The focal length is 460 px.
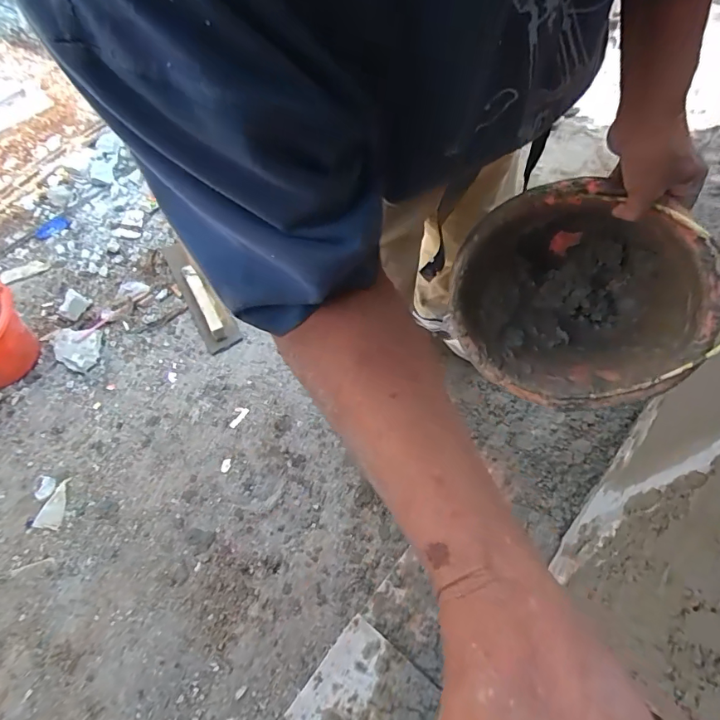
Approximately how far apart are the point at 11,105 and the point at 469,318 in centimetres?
200.0

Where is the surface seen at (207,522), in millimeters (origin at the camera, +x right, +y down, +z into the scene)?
(-356, 380, 1089)

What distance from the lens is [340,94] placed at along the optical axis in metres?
0.198

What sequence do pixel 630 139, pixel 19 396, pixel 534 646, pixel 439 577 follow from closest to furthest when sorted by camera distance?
pixel 534 646 < pixel 439 577 < pixel 630 139 < pixel 19 396

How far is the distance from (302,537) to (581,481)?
2.205 feet

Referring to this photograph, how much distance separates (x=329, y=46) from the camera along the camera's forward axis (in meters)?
0.185

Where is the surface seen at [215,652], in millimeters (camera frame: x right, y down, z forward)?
(-302, 610, 981)

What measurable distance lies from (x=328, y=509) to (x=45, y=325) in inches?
39.04

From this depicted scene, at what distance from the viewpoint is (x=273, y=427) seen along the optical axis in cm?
118.5

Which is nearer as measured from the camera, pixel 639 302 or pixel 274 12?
pixel 274 12

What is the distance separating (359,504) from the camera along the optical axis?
3.614 ft

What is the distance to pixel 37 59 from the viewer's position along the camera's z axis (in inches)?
74.48

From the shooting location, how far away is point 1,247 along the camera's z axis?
147.7 centimetres

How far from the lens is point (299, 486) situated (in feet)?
3.712

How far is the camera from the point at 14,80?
175.2 centimetres

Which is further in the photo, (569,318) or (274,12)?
(569,318)

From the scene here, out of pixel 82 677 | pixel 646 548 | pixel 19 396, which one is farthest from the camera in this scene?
pixel 19 396

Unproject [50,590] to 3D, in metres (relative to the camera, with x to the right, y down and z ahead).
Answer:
(-0.684, 0.507, 1.031)

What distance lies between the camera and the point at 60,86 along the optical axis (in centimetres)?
179.2

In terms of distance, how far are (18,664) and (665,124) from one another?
4.669ft

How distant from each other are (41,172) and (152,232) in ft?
1.669

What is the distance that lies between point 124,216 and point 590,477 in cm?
159.2

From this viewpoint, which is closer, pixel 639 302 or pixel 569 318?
pixel 639 302
